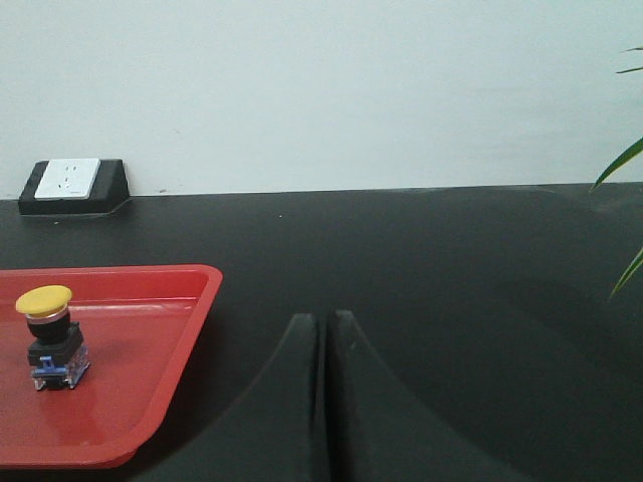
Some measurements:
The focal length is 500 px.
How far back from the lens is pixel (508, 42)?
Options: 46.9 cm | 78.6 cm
78.6 cm
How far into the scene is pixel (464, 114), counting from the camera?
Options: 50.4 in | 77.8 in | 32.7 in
32.7 in
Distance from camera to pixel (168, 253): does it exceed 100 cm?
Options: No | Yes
No
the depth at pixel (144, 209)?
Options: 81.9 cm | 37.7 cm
81.9 cm
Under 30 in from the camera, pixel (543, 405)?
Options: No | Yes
Yes
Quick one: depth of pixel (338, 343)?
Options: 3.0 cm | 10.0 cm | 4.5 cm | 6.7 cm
10.0 cm
